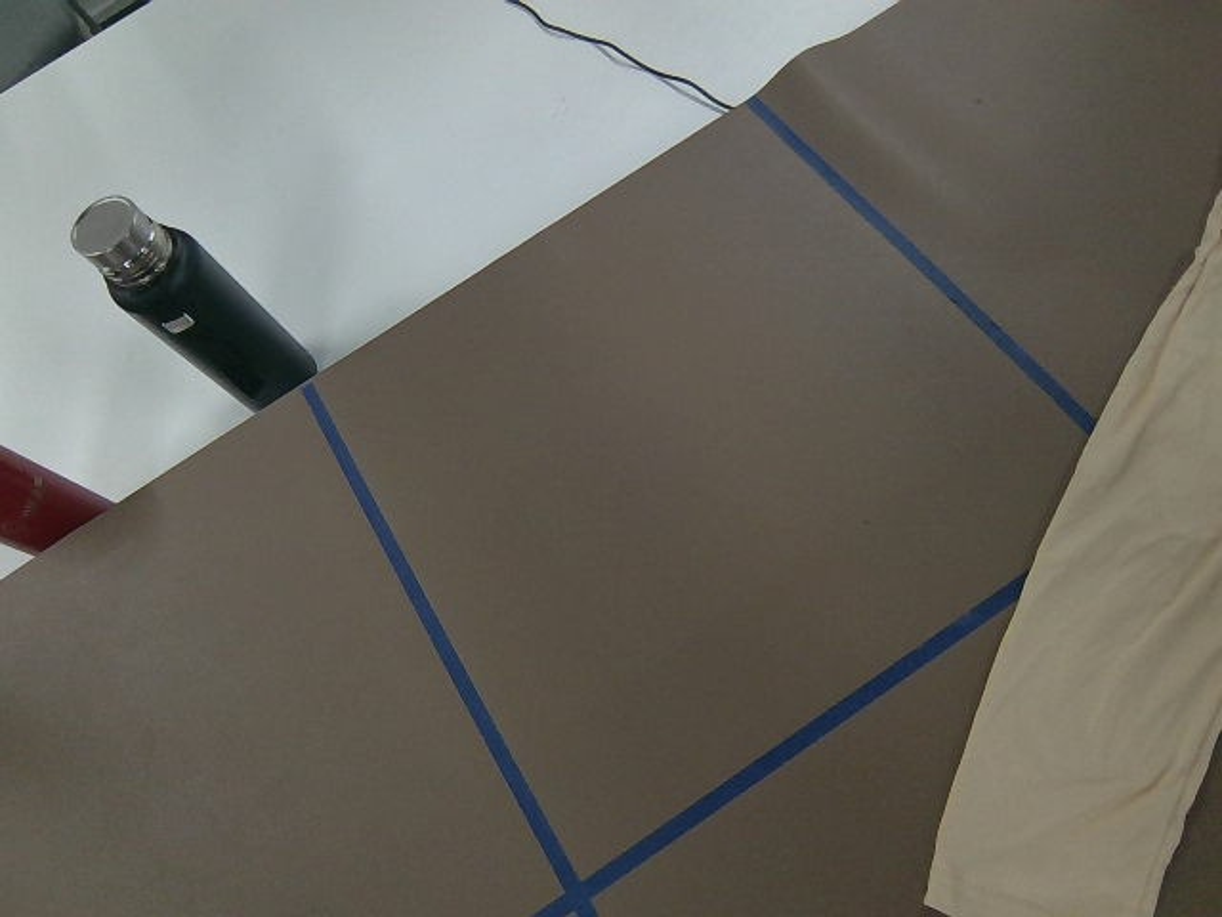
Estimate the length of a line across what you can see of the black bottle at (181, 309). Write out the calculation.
Actual size ≈ 6.7 cm
Opposite edges: (157, 334), (222, 269)
Apparent size = √((222 - 157)² + (334 - 269)²) = 92 px
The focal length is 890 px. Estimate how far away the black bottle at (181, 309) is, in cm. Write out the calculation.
Distance from the camera = focal length · actual size / apparent size = 890 · 6.7 / 92 = 64.8 cm
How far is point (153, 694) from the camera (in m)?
0.583
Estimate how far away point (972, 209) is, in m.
0.607
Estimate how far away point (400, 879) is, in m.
0.509
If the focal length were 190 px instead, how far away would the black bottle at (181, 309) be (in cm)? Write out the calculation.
Distance from the camera = focal length · actual size / apparent size = 190 · 6.7 / 92 = 13.8 cm
